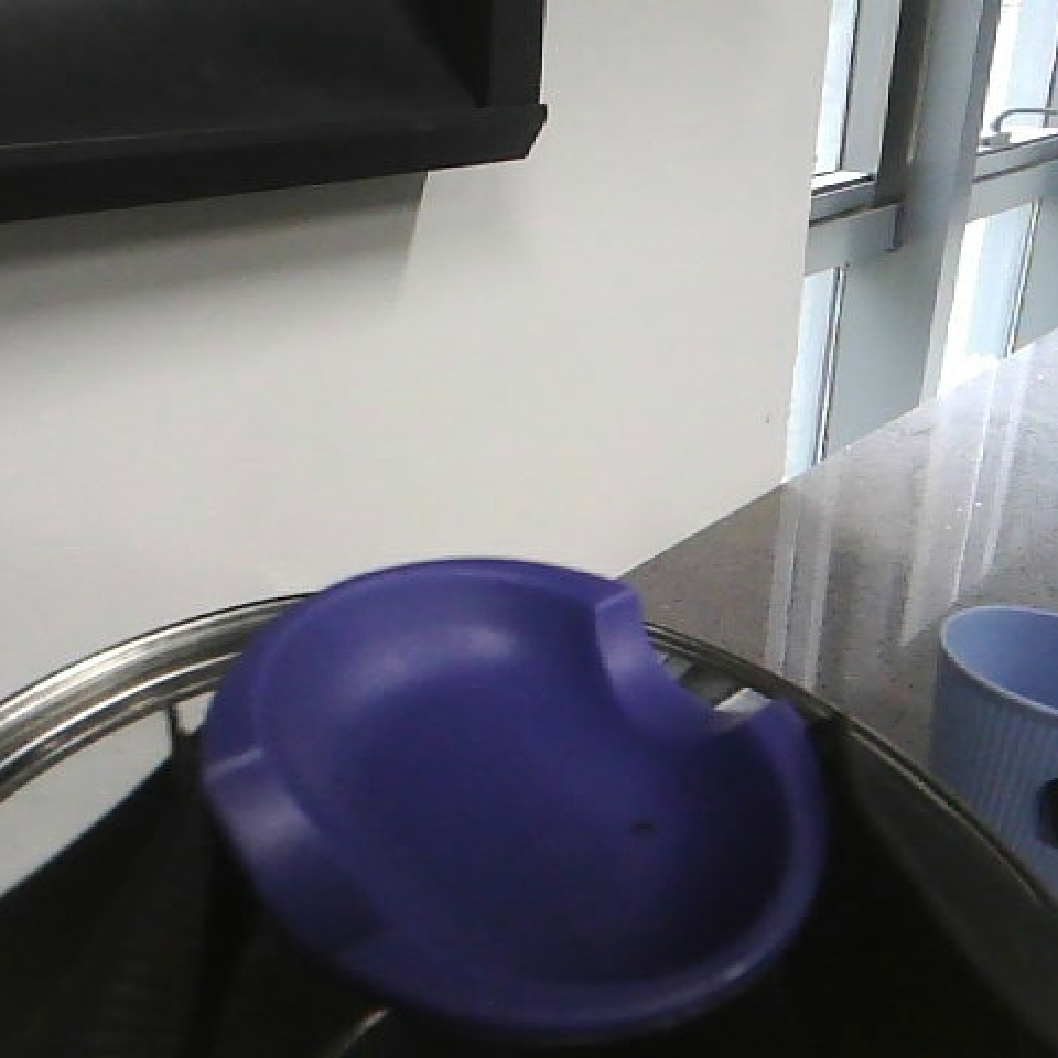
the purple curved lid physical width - 5.4 centimeters
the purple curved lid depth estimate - 10.2 centimeters
